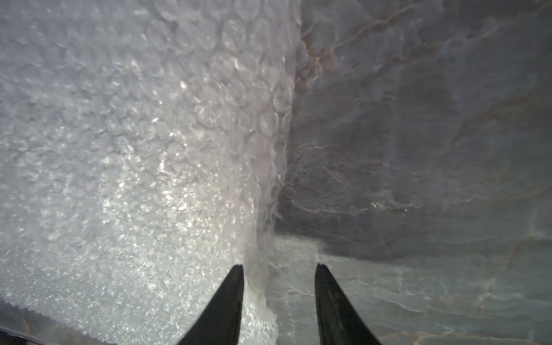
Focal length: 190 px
State whether the bubble wrap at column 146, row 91 appears left or right of the gripper. left
Please estimate how far the bubble wrap lies ahead of the gripper tips along its pointing axis. Measure in m. Number only. 0.037
